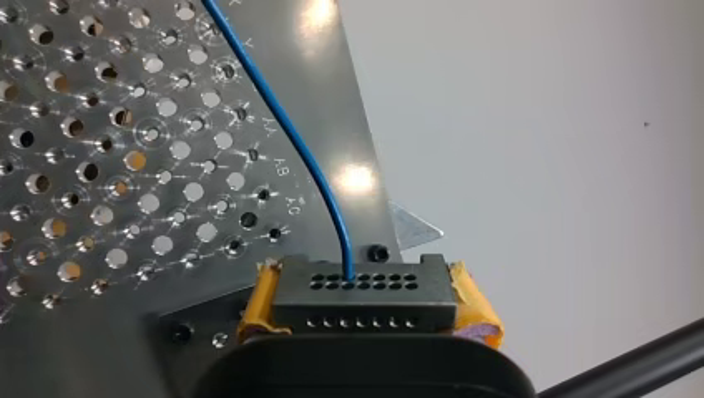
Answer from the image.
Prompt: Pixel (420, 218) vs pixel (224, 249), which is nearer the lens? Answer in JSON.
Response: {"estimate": "pixel (224, 249)"}

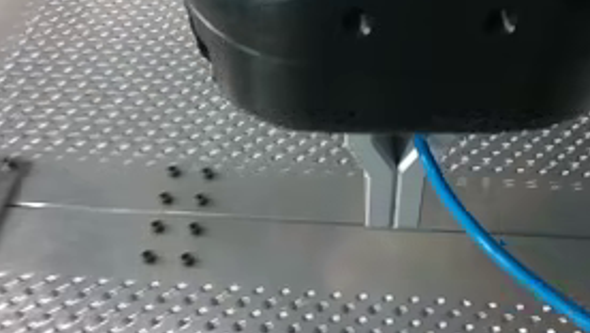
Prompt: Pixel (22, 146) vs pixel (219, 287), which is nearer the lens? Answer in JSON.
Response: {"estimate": "pixel (219, 287)"}

